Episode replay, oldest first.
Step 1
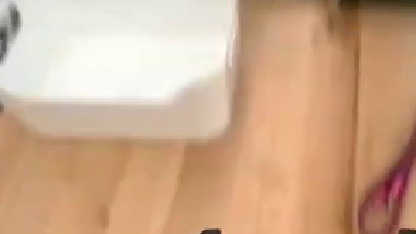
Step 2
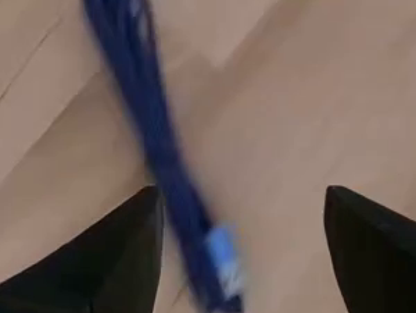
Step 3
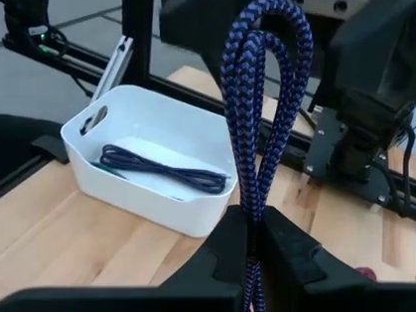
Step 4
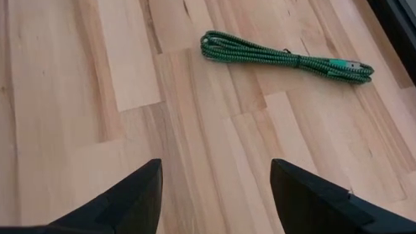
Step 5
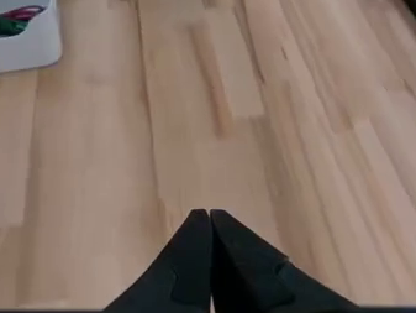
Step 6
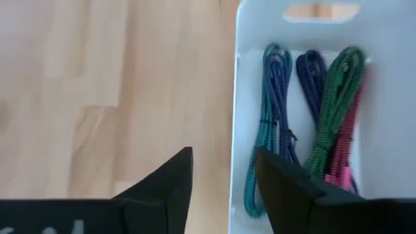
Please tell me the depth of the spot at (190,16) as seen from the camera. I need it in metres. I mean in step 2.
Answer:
0.222 m
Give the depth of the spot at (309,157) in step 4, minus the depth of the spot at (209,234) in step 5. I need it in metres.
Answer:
0.164 m
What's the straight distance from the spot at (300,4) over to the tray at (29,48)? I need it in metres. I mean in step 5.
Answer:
0.387 m
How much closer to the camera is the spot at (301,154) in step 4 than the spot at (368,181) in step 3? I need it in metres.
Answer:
0.202 m
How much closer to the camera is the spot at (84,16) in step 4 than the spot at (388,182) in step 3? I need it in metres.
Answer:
0.163 m
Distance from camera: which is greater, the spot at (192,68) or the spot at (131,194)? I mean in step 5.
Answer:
the spot at (192,68)
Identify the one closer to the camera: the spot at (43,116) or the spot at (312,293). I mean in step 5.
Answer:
the spot at (312,293)
